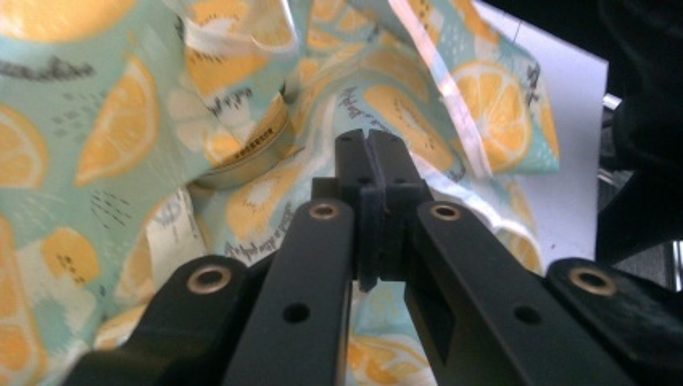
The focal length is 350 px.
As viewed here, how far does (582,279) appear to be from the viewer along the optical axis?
0.060 m

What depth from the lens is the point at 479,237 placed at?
7.0cm

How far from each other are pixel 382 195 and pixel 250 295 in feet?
0.135

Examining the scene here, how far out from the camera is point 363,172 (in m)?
0.093

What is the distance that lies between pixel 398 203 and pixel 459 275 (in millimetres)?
32

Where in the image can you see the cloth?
(97,137)

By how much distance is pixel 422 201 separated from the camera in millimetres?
89

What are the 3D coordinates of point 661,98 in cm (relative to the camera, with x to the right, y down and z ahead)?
(29.3, -8.5, 31.5)

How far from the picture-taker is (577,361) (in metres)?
0.044

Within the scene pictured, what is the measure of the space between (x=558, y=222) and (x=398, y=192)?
0.235 m

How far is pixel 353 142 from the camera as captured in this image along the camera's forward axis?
11.4cm

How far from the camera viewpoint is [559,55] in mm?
364

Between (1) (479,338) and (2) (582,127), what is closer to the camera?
(1) (479,338)

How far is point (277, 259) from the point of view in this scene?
63mm

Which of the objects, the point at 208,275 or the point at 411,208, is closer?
the point at 208,275

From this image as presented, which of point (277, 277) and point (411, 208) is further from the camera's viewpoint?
point (411, 208)

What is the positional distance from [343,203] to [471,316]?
37 millimetres

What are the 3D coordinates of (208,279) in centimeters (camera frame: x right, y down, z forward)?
(-2.3, 1.5, 6.1)
